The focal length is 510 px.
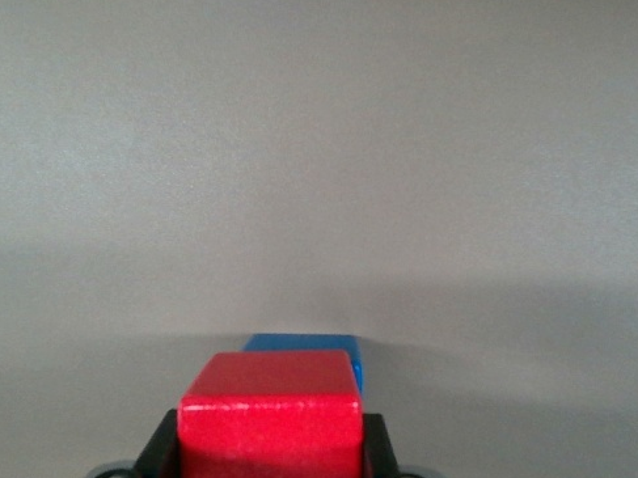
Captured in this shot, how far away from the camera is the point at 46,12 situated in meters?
0.23

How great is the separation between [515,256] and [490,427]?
8.0 centimetres

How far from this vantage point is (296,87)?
23.2 centimetres

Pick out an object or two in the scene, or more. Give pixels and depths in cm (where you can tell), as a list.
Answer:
- blue cube [304,342]
- red block [271,457]: 13.4 cm

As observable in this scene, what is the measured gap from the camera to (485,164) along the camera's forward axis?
0.23 metres

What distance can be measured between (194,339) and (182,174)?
7.7 cm

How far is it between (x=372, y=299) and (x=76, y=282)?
0.14m

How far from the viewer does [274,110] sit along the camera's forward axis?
232mm

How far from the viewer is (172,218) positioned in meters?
0.23

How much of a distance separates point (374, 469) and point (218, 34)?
19.5 centimetres

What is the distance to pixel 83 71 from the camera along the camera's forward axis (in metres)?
0.23

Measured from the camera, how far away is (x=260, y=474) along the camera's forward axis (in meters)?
0.13

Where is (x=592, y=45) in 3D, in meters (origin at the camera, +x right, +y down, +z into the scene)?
(0.121, -0.086, 0.227)

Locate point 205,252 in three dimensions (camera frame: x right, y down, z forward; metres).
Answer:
(-0.053, 0.006, 0.235)

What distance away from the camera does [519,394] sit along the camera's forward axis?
0.759ft
